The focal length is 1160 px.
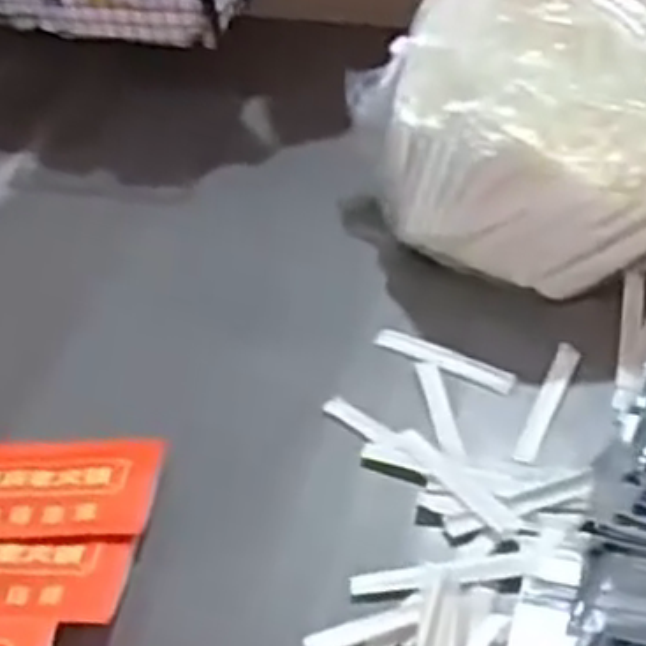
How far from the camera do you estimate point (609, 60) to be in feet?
2.377

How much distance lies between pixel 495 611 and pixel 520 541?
4.4 centimetres

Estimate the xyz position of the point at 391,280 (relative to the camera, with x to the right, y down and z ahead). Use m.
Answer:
(0.045, -0.027, 0.742)

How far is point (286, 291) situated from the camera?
732mm

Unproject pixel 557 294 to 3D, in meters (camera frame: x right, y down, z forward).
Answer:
(0.143, -0.017, 0.702)

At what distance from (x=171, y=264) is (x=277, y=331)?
0.276ft

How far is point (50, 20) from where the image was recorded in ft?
2.838

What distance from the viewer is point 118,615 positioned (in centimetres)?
58.0

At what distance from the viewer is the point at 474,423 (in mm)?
654

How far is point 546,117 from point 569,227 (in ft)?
0.214

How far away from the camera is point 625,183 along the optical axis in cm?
66.4

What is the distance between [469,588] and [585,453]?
4.38 inches

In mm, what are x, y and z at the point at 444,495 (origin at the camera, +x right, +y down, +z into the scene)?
(65, 92, 614)

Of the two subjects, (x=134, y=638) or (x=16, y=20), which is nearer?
(x=134, y=638)

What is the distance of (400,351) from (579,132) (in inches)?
6.54

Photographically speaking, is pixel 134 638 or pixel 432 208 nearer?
pixel 134 638

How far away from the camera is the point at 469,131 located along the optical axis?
676 millimetres

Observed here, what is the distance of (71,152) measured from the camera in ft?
2.820

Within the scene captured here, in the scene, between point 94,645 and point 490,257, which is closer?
point 94,645

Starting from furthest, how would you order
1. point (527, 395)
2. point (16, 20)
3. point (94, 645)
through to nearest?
point (16, 20)
point (527, 395)
point (94, 645)

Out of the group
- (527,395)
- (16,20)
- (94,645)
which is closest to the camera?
(94,645)

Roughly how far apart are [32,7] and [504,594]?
55.8cm

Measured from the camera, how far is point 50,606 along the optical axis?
57.9 cm
